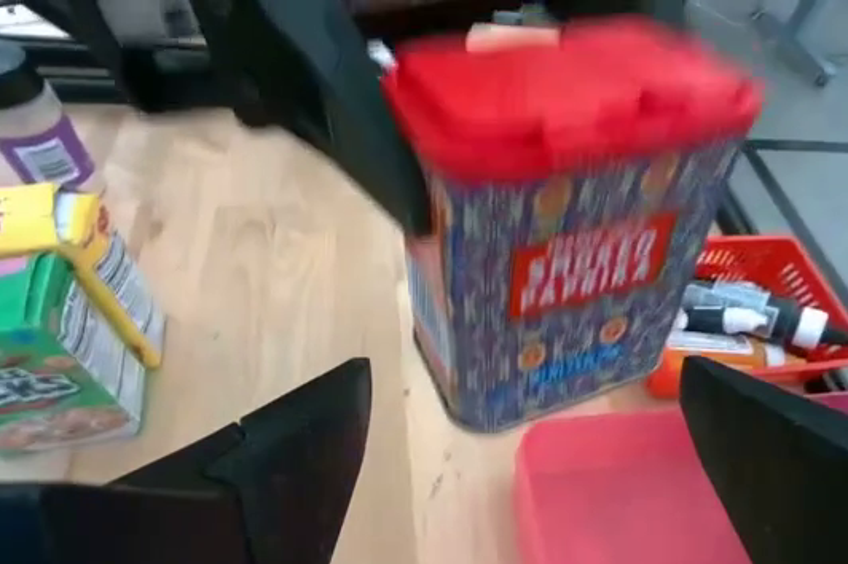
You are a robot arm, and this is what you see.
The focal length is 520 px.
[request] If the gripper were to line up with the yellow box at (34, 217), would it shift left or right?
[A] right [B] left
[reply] B
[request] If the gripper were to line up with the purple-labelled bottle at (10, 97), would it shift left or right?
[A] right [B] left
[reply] B
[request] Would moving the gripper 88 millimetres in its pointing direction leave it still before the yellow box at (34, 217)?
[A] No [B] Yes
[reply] B
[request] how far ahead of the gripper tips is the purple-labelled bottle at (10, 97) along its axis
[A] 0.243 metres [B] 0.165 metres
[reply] A
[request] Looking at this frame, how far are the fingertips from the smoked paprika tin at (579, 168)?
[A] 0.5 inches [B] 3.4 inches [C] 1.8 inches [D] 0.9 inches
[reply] C
